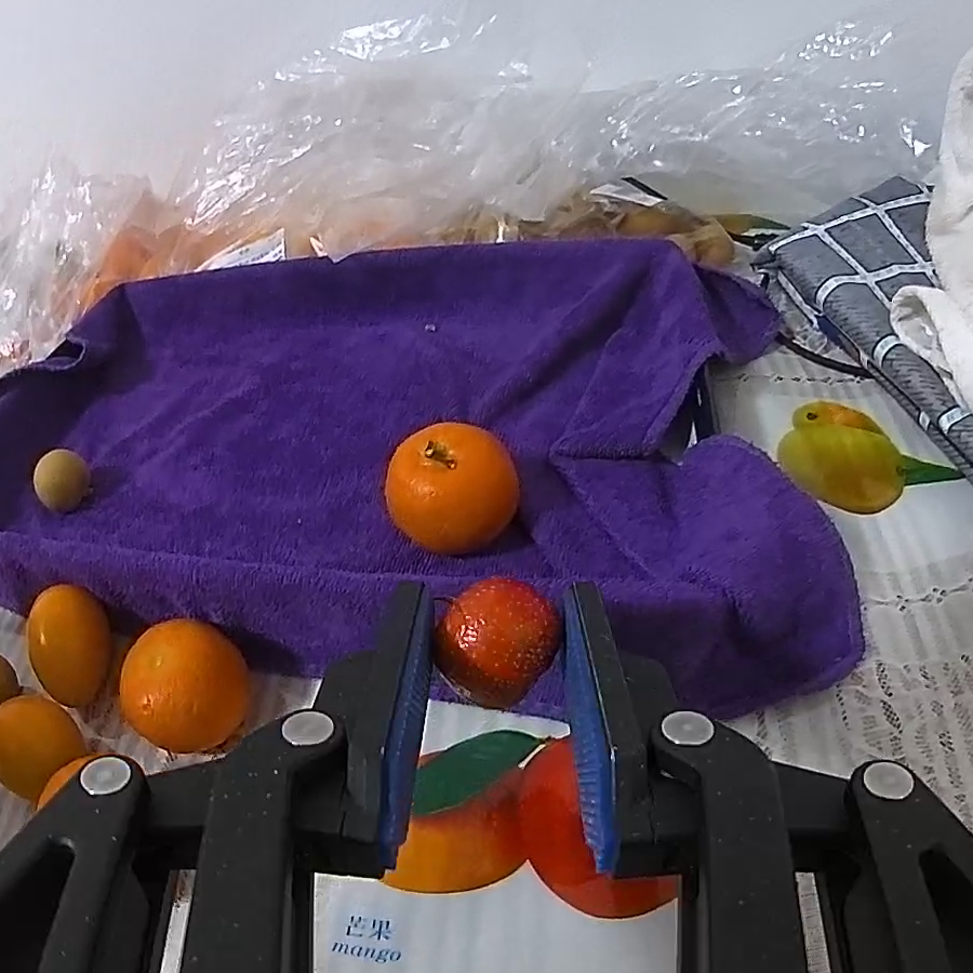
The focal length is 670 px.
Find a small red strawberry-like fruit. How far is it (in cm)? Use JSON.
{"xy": [497, 636], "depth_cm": 10.6}
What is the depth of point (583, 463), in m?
0.232
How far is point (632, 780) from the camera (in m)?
0.069
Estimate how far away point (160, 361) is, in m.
0.342
